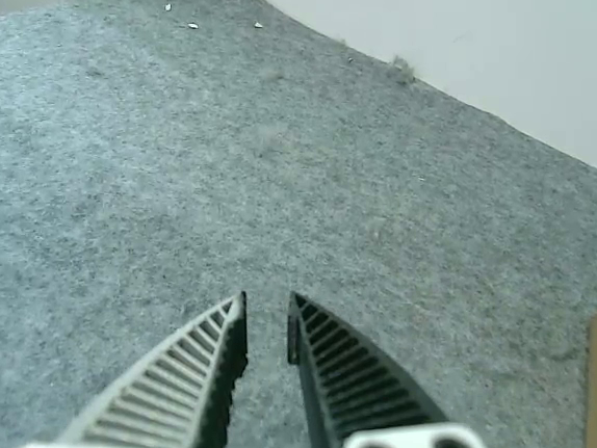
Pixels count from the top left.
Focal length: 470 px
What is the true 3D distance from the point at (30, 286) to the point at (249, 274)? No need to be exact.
11cm

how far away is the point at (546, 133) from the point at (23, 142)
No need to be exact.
44cm

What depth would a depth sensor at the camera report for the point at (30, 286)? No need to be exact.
24cm

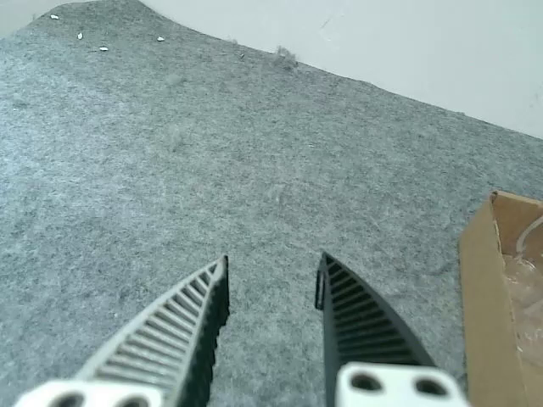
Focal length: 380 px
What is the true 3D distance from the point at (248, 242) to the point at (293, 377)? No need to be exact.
10cm

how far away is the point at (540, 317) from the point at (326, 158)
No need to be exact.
20cm

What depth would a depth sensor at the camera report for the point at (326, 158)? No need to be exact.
35cm

